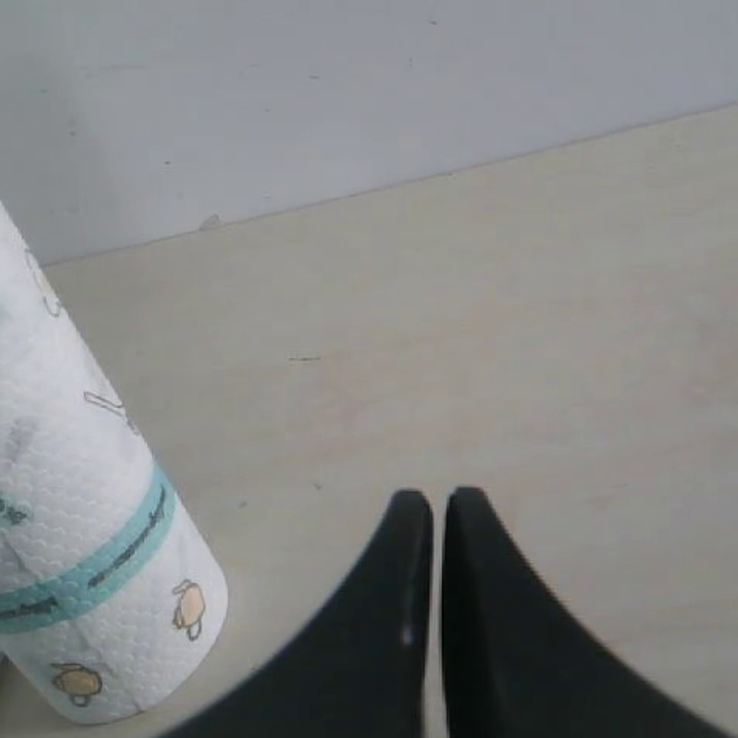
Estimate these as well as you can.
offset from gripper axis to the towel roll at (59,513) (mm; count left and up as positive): [+128, -74]
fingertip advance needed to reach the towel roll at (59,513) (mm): 123
